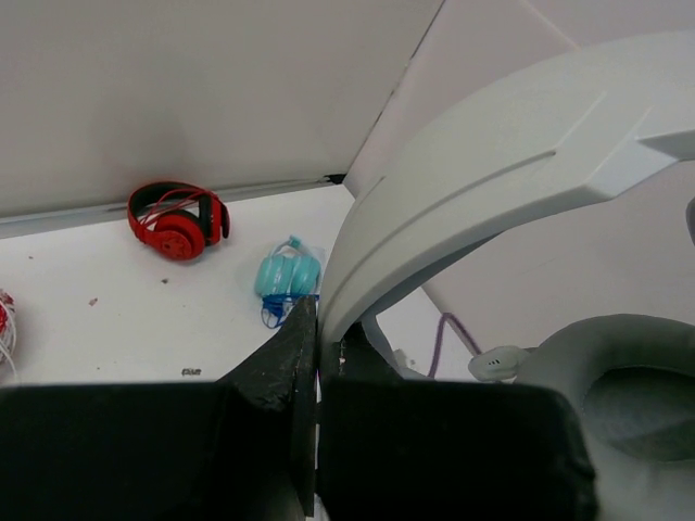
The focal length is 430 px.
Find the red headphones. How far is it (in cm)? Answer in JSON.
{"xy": [179, 236], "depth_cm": 69.4}
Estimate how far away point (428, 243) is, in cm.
8.5
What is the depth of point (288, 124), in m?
0.856
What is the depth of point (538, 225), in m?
0.775
